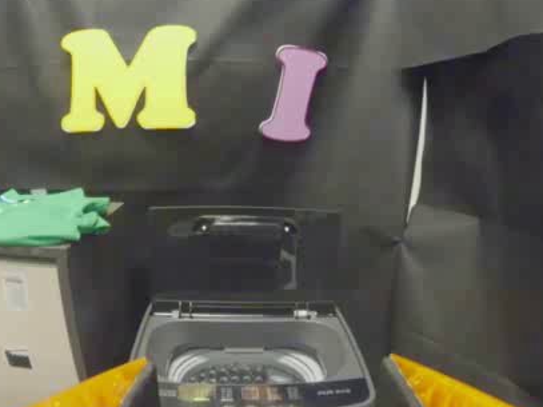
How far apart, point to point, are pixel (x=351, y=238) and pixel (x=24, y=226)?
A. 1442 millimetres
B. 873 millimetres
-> B.
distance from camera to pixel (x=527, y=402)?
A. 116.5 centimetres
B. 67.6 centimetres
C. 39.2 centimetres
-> B.
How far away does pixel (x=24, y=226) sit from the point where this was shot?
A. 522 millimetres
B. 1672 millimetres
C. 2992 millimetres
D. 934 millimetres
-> A.
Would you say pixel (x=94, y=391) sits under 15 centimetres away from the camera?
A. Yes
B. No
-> A.
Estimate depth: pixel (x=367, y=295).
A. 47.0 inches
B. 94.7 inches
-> A.
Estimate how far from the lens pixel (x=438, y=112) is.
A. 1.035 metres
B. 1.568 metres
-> A.
